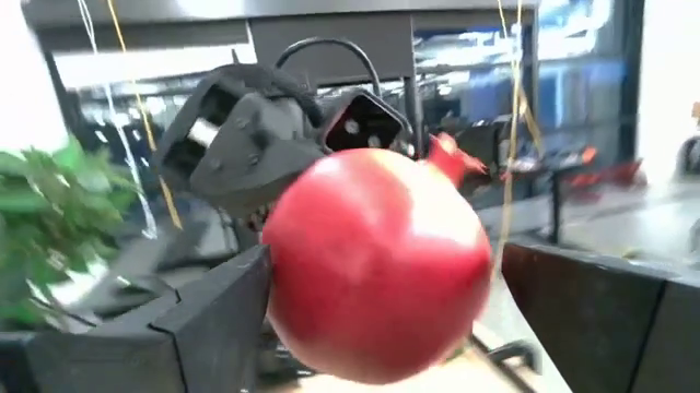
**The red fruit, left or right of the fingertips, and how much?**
left by 6 mm

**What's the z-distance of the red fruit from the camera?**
96 mm

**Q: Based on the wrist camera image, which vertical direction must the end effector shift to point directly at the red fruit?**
up

